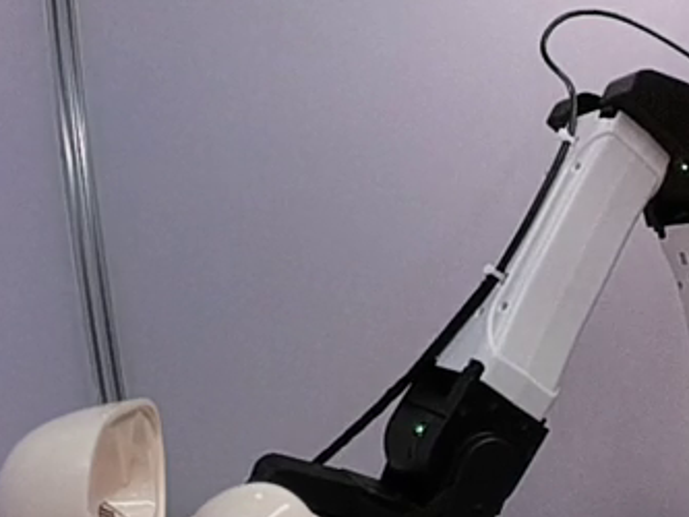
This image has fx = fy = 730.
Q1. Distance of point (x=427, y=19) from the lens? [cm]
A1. I'd say 77 cm.

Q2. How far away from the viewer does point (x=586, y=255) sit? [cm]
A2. Maybe 38 cm.

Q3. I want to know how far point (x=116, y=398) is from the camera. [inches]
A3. 37 in from the camera.

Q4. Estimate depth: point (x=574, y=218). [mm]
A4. 386 mm.

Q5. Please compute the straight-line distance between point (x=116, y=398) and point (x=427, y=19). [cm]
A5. 63 cm or so.

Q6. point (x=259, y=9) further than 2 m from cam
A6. no

